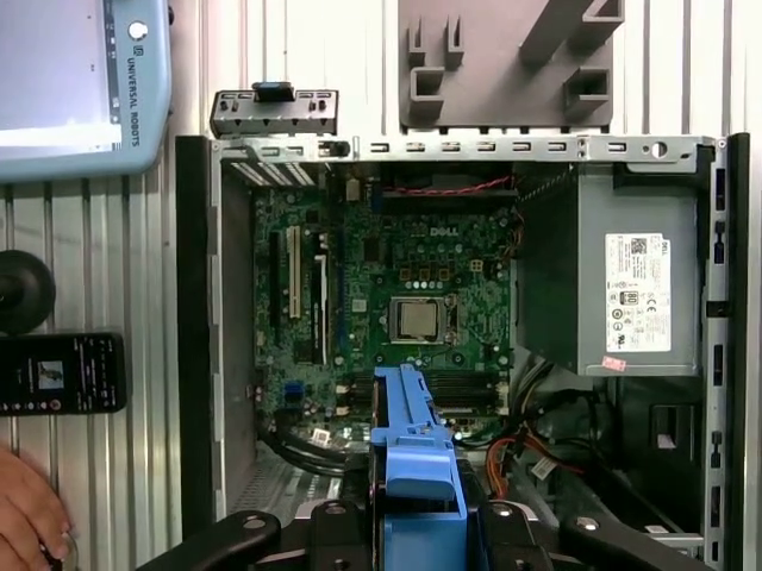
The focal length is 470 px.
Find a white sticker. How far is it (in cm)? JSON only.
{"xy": [638, 262], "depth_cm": 30.6}
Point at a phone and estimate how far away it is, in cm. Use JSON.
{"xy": [64, 374], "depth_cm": 45.8}
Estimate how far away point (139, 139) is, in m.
0.420
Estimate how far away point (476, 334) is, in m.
0.448
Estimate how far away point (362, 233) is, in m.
0.447
